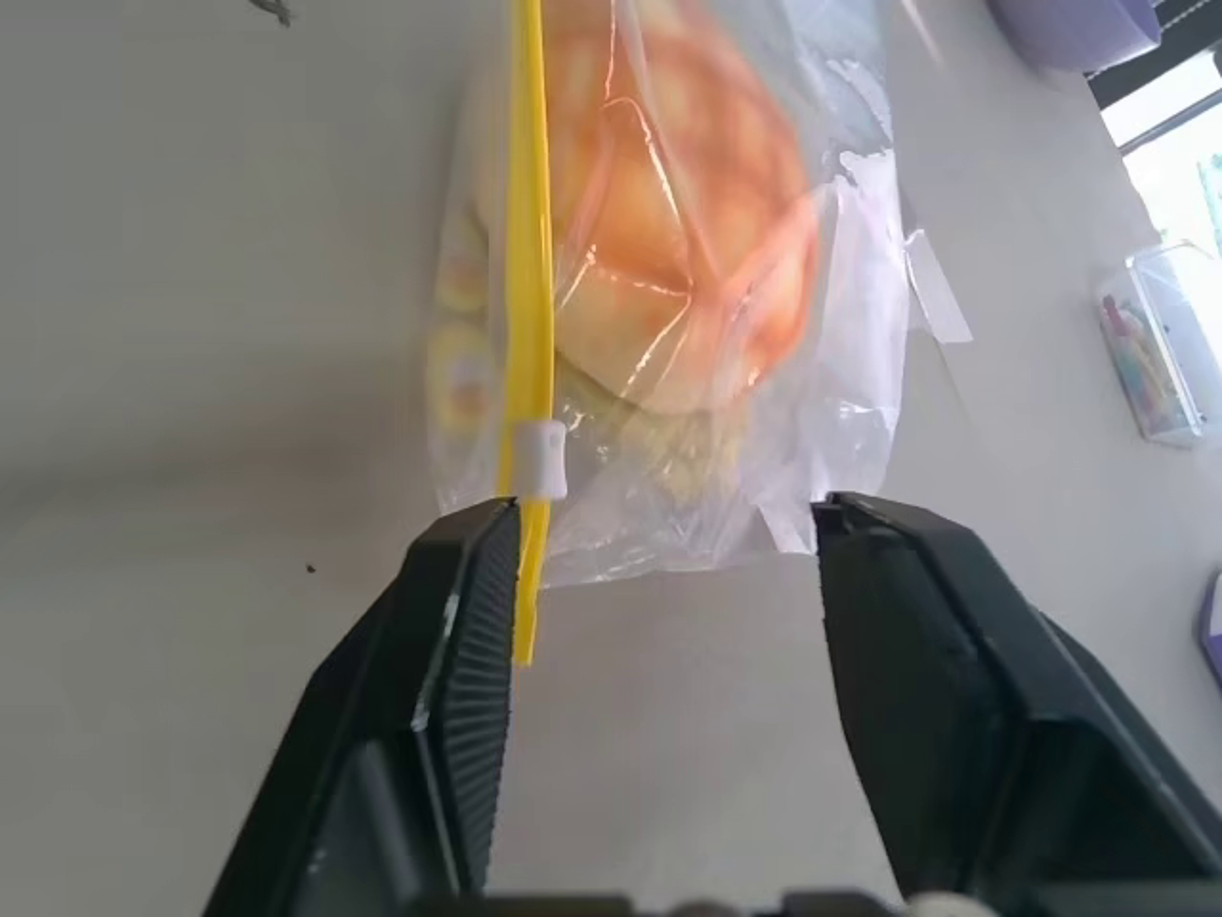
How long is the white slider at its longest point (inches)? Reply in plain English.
It's about 0.4 in long.
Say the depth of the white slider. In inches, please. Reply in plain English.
The camera is 4.1 in from the white slider.
